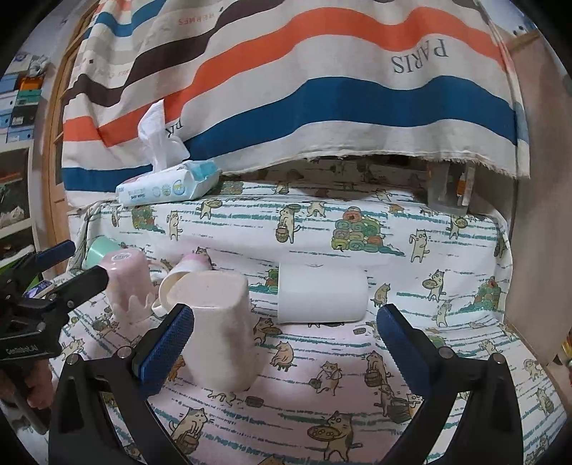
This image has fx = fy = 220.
- So how far away from us is the cat-print cloth at pixel [357, 375] in this picture, in cm? Round it. Reply in plain English.
- I'd estimate 19 centimetres.
- Quick one: depth of the spot at [103, 233], in cm? Round it. Reply in plain English.
- Roughly 41 centimetres.
- What is the distance between the spot at [197, 321] and the spot at [112, 276], measured point to point, in cm? Round it. Reply in plain English.
- It's about 19 centimetres.
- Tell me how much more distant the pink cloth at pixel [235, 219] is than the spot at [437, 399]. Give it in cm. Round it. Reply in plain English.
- I don't see a pink cloth.
